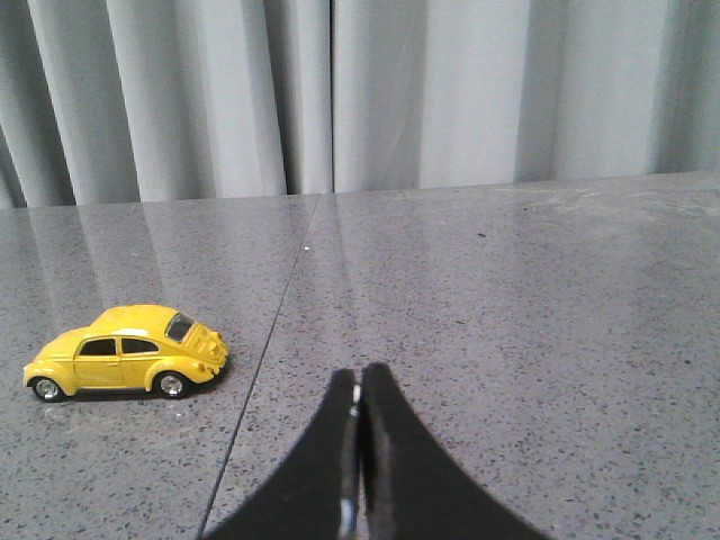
Measured sideways from the fingers, the position of the yellow beetle is 4.5 in left.
Along where the gripper points, the separation between its tips and the yellow beetle is 6.3 in.
